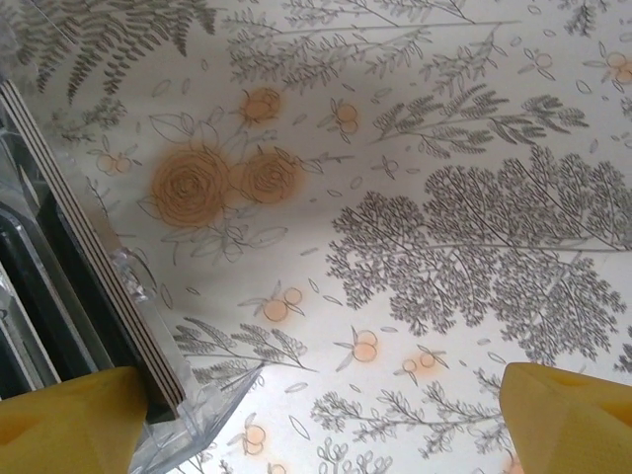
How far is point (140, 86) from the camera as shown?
0.680 ft

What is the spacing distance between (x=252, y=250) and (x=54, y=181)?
9.7cm

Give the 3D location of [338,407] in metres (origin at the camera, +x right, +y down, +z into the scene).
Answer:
(0.009, 0.082, 0.184)

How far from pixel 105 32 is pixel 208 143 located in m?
0.089

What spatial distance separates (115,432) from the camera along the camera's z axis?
0.267 ft

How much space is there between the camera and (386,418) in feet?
0.600

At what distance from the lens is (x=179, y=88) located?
0.206 m

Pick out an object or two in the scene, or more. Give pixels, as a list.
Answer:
- clear rack (193,409)

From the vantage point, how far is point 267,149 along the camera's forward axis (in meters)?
0.200

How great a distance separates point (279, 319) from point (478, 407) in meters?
0.104

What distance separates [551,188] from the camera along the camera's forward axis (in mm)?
192

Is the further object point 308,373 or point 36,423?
point 308,373

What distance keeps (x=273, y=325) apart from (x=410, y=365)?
0.069 m

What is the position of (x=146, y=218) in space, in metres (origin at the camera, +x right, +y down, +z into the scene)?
(-0.089, -0.009, 0.199)

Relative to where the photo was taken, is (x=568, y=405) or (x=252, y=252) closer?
(x=568, y=405)

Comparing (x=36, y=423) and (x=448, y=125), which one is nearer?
(x=36, y=423)

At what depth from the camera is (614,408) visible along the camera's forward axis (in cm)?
7.0

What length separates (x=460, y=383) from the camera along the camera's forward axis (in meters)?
0.183
